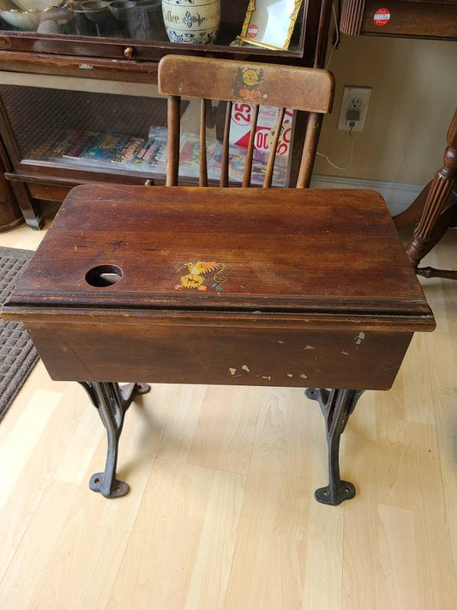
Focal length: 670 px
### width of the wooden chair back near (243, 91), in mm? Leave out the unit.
272

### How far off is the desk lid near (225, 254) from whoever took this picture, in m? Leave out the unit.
0.998

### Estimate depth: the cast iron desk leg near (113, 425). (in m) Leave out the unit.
1.229

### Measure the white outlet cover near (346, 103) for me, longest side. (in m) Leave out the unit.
0.108

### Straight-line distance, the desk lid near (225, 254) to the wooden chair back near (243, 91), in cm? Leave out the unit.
33.0

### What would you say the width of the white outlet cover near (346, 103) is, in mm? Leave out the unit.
64

